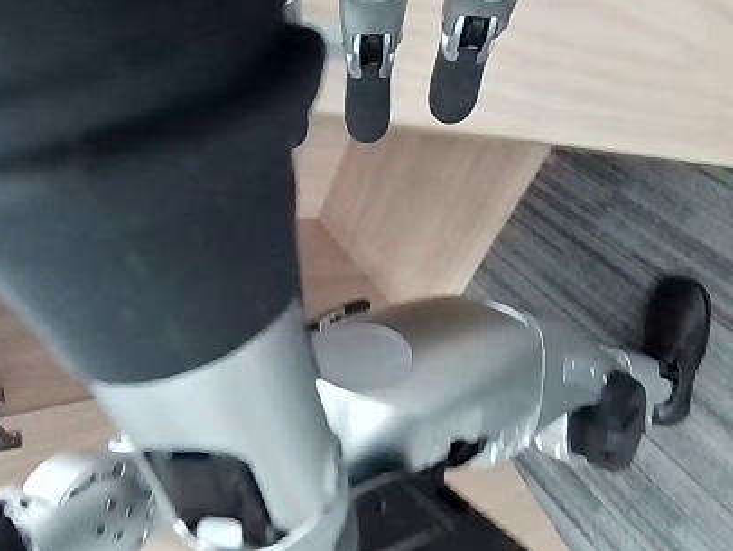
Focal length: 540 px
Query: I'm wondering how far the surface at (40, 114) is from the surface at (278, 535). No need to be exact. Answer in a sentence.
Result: A straight line from the surface at (278, 535) to the surface at (40, 114) would be 14 cm long.
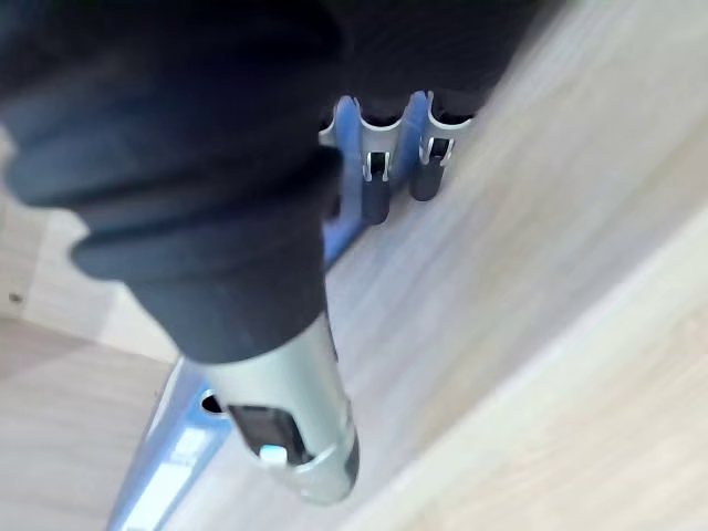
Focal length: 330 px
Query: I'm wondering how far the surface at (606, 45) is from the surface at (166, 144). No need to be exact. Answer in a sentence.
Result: A straight line from the surface at (166, 144) to the surface at (606, 45) would be 16 cm long.
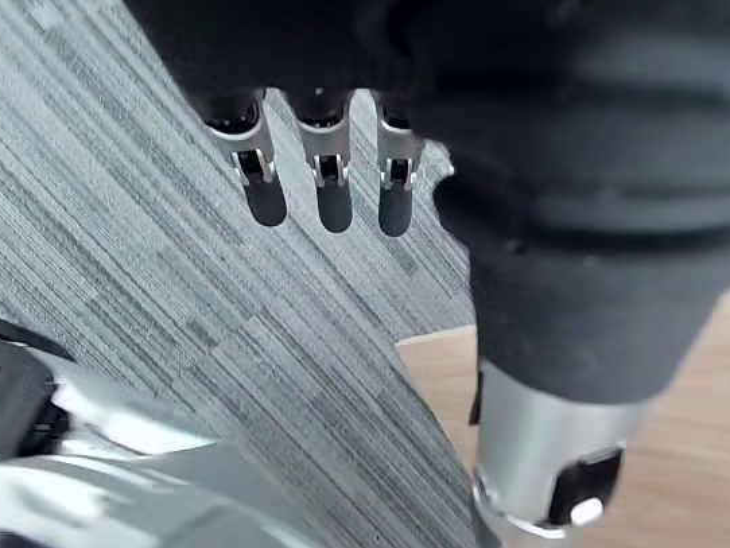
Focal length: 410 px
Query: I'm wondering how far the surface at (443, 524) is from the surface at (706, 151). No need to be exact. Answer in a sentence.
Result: A straight line from the surface at (706, 151) to the surface at (443, 524) would be 73 cm long.
